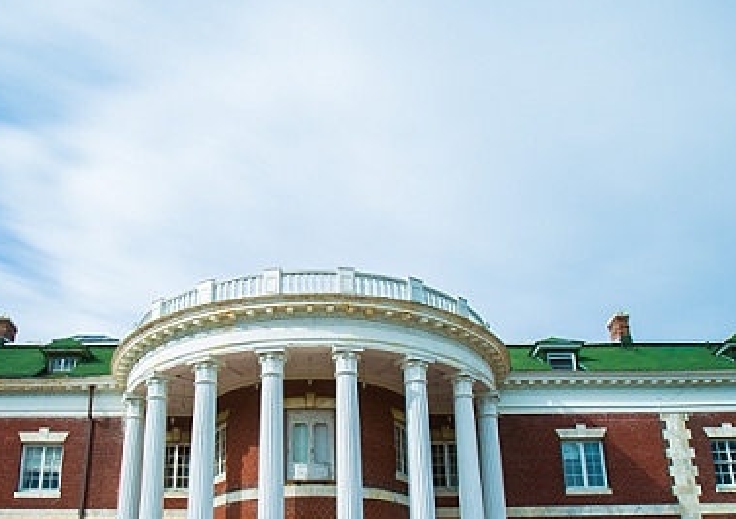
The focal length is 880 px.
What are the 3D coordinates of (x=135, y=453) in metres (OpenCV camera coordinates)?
(-6.74, 5.65, 24.65)

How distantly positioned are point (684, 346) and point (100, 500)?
21993mm

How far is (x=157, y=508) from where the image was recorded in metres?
22.6

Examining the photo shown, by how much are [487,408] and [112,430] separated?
467 inches

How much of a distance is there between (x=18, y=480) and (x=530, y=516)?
1612cm

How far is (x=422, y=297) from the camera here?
23.6 metres

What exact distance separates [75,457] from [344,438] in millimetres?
10572

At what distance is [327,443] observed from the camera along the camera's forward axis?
24.4 m

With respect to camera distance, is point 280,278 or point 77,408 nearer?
point 280,278

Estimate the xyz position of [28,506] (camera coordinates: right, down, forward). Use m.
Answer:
(-10.62, 7.72, 26.20)

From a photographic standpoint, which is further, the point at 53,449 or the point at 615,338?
the point at 615,338

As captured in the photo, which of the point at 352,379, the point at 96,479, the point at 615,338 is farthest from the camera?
the point at 615,338

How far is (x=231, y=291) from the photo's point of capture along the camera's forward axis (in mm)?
23042

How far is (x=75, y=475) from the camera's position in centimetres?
2663

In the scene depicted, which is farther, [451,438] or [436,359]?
[451,438]

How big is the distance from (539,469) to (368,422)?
6231 millimetres

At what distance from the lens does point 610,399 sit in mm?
28921

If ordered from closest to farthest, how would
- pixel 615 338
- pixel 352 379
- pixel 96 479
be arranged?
pixel 352 379 < pixel 96 479 < pixel 615 338

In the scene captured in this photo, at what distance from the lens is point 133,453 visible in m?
24.6

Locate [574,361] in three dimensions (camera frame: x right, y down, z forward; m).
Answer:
(7.28, 3.73, 31.35)

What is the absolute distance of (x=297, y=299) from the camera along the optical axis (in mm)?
22060

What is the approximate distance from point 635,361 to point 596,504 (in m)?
7.01

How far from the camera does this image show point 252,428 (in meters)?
24.8
